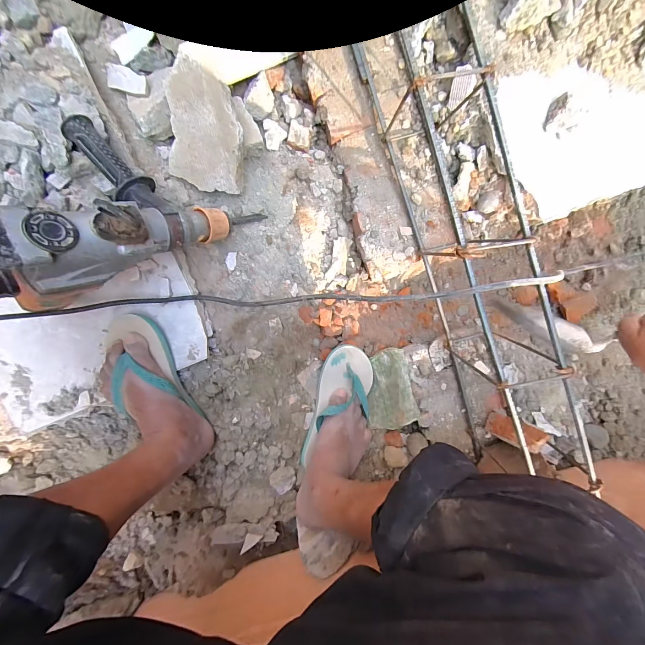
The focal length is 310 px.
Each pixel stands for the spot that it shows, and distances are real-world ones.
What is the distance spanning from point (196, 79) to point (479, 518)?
65.2 cm

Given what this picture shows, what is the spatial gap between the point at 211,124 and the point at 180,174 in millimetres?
100

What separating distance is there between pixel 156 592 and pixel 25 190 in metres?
0.79

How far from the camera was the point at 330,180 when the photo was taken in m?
0.59

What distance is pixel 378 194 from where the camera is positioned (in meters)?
0.56

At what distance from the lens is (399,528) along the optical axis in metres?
0.34

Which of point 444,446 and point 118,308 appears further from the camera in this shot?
point 118,308

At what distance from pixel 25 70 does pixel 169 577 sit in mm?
922

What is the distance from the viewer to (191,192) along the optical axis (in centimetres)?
55.5

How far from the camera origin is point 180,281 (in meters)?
0.53

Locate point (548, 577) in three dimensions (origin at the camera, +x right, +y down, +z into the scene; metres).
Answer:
(0.157, 0.177, 0.216)

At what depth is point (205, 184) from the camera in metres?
0.53

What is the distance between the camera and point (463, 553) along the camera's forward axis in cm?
27.1

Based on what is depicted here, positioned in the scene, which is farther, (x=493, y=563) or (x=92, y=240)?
(x=92, y=240)

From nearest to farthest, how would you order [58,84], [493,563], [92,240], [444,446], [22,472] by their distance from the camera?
[493,563], [92,240], [444,446], [58,84], [22,472]

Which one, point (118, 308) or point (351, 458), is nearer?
point (118, 308)

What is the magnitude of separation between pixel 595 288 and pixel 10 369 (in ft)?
3.69

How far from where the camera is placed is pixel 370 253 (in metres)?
0.58

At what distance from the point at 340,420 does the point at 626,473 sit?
1.720 feet

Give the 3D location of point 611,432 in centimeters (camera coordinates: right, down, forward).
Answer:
(56.2, 21.3, 60.2)

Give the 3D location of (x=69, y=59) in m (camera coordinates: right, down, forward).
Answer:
(-0.390, -0.405, 0.476)

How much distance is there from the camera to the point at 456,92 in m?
0.51

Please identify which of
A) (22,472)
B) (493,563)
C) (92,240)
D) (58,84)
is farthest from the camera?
(22,472)
